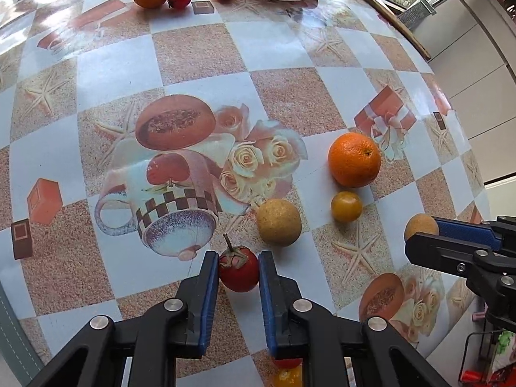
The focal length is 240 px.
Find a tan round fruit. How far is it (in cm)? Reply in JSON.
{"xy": [279, 224], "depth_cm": 12.9}
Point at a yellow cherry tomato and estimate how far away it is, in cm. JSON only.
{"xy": [288, 381], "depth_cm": 11.7}
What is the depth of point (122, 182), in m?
0.138
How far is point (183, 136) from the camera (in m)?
0.152
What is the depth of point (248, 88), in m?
0.170
